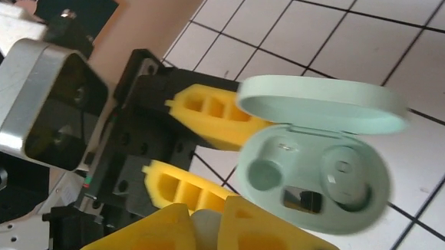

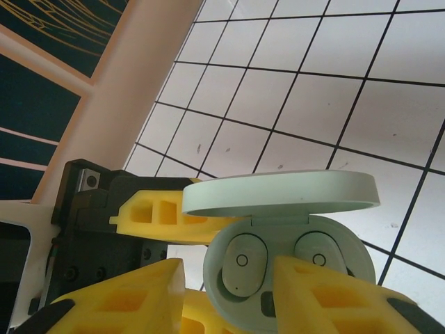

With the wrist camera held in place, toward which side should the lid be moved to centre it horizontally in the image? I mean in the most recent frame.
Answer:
left
